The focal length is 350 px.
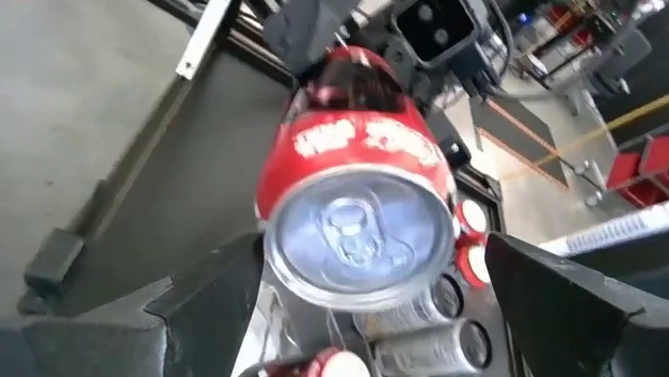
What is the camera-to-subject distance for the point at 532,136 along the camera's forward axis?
357.6 cm

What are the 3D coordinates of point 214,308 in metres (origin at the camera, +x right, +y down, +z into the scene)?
(-0.026, 0.026, 0.075)

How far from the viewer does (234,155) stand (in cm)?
53.3

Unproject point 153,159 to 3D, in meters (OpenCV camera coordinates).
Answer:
(-0.240, -0.038, 0.459)

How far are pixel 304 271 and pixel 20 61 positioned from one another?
1.714 meters

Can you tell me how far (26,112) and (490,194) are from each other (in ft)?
5.077

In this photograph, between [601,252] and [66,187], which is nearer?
[66,187]

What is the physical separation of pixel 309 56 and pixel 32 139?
1454 millimetres

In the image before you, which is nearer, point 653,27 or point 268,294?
point 268,294

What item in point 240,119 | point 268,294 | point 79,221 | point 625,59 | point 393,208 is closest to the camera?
point 393,208

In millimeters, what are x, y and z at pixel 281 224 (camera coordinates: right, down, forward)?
(-16, 11, 103)

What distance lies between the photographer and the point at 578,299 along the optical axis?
6.8 centimetres

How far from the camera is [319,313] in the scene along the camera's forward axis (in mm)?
484

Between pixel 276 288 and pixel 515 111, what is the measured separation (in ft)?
12.688

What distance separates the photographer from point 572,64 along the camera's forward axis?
3795 millimetres

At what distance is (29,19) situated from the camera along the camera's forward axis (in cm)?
136.8

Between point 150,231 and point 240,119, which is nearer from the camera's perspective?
point 150,231

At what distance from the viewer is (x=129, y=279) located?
380mm

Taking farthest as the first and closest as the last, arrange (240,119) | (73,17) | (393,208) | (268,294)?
1. (73,17)
2. (240,119)
3. (268,294)
4. (393,208)

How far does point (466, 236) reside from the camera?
54.8 cm

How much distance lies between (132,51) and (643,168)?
415.3 cm

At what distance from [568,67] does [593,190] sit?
1412 millimetres

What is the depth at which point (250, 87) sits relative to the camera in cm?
62.5
